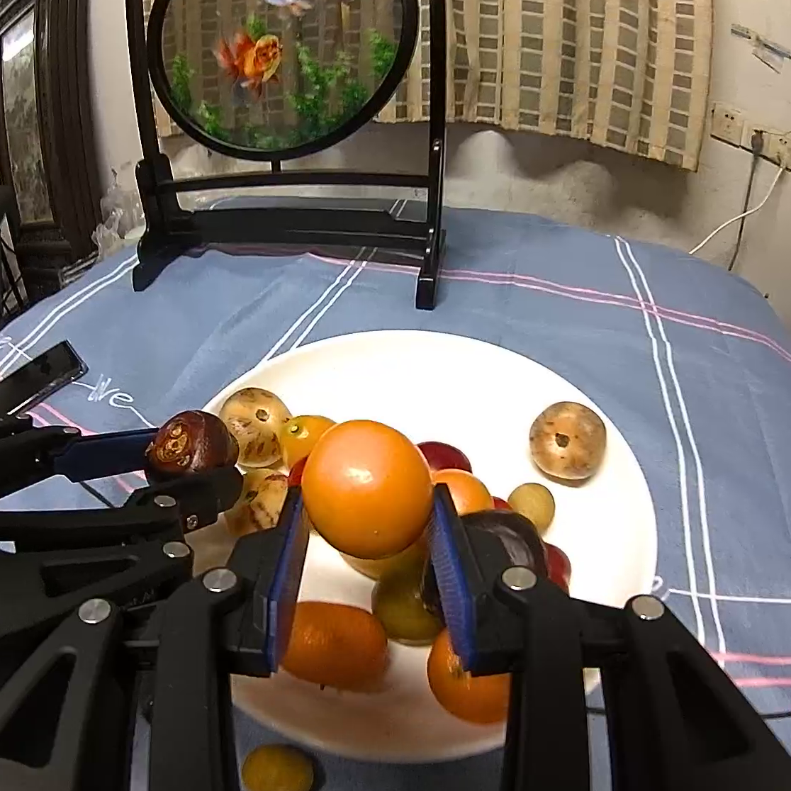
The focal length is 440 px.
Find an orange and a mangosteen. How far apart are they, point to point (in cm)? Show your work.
Orange: at (367, 497), depth: about 9.9 cm
Mangosteen: at (191, 453), depth: about 15.9 cm
Offset in the image plane: about 6.9 cm
Depth offset = 15.9 - 9.9 = 6.0 cm
Distance = sqrt(offset in the image plane^2 + depth offset^2) = sqrt(6.9^2 + 6.0^2) = 9.1 cm
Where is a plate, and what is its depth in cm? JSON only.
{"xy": [612, 527], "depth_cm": 19.4}
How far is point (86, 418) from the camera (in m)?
0.288
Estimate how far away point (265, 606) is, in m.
0.070
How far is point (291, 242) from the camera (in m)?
0.463
